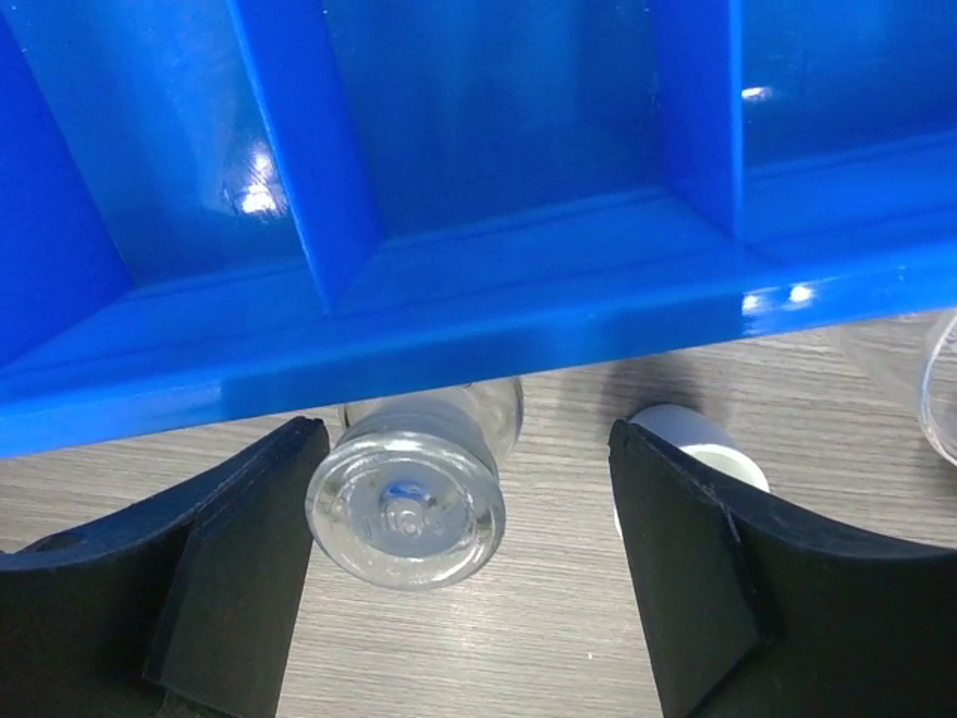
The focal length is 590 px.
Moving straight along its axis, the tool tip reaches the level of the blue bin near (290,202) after 12 millimeters.
